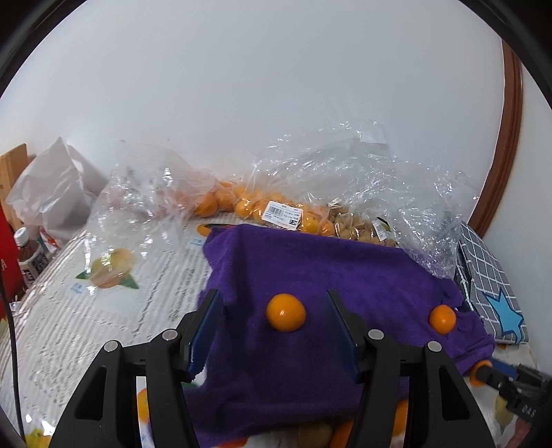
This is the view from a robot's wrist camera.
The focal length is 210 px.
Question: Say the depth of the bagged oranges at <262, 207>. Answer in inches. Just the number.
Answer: 13.6

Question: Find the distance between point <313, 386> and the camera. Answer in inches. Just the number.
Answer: 5.4

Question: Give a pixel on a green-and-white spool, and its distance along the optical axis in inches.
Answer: Not in frame.

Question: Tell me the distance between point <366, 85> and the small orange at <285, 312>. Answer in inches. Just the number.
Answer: 16.5

